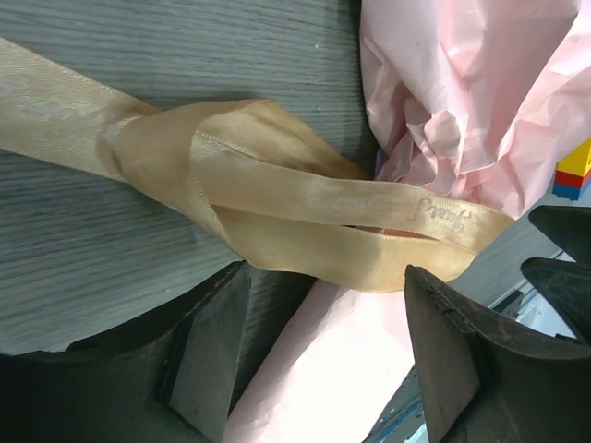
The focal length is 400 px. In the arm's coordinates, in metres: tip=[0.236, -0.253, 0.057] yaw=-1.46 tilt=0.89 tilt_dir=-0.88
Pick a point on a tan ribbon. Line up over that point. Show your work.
Tan ribbon: pixel (227, 159)
Spot straight below the gripper: (303, 261)
Offset right in the image ≈ -0.023 m
Offset up in the image ≈ 0.044 m
Image right, in the arm's axes = (cos(yaw), sin(yaw)) = (cos(-1.46), sin(-1.46)) = (0.111, -0.994)
Image up, in the arm's axes = (-sin(yaw), cos(yaw)) = (0.994, 0.111)
Move = offset right * image right + offset up * image up = -0.023 * (0.111, -0.994) + 0.044 * (0.994, 0.111) = (0.041, 0.028) m
New position = tip + move = (0.236, -0.253) + (0.041, 0.028) = (0.277, -0.225) m
Distance to move = sqrt(0.041^2 + 0.028^2) = 0.050 m
Lined up already (within 0.02 m)? 0.050 >= 0.02, so no
